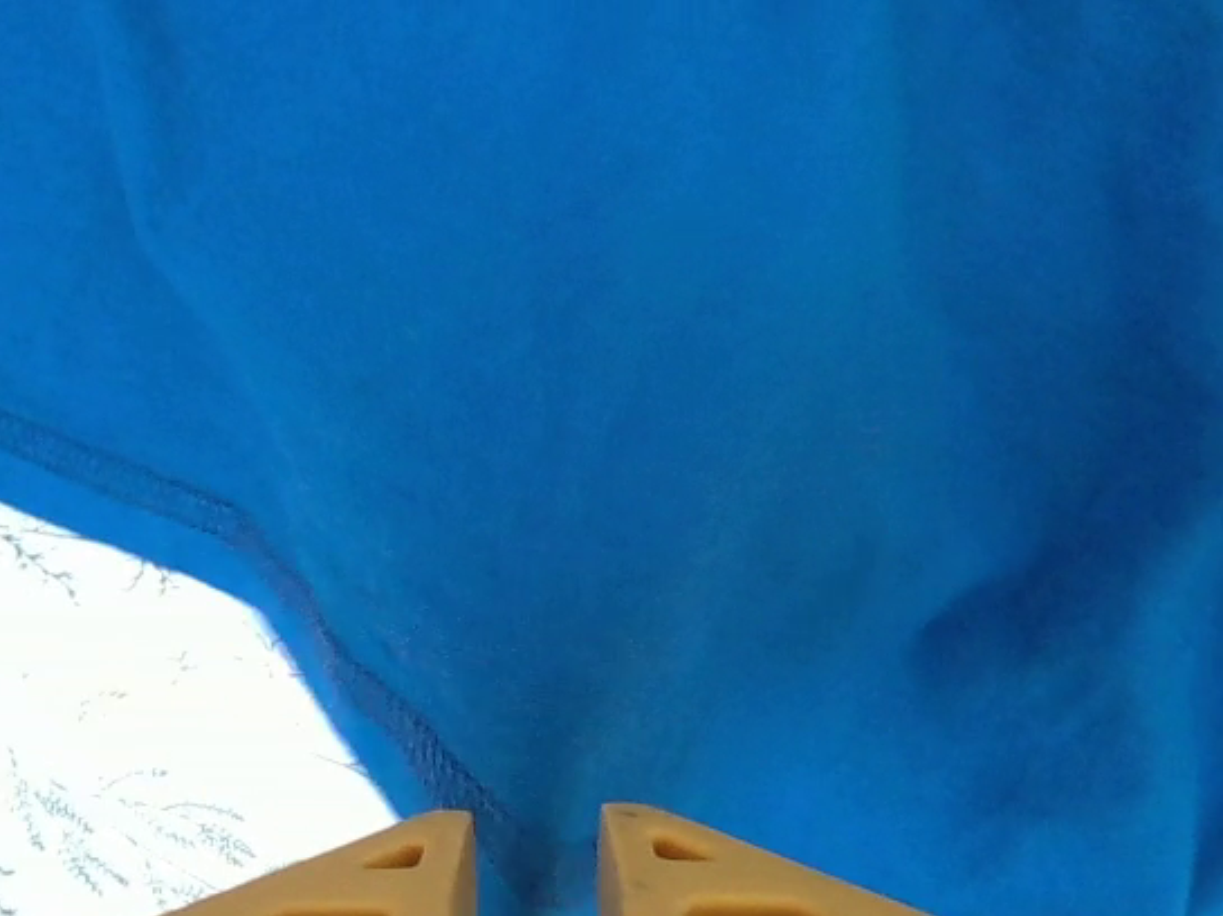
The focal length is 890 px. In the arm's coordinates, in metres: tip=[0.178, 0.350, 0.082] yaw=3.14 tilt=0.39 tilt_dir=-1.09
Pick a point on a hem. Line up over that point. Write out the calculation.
Hem: at (146, 479)
Where the gripper would land: (606, 685)
Offset right in the image ≈ -0.090 m
Offset up in the image ≈ 0.037 m
Image right, in the arm's axes = (cos(yaw), sin(yaw)) = (cos(3.14), sin(3.14)) = (-1.000, 0.002)
Image up, in the arm's axes = (-sin(yaw), cos(yaw)) = (-0.002, -1.000)
Move = offset right × image right + offset up × image up = -0.090 × (-1.000, 0.002) + 0.037 × (-0.002, -1.000) = (0.090, -0.037) m
New position = tip + move = (0.178, 0.350) + (0.090, -0.037) = (0.268, 0.313) m
Length of the move = √(0.090² + (-0.037)²) = 0.097 m
Lined up already (within 0.02 m)? 0.097 ≥ 0.02, so no
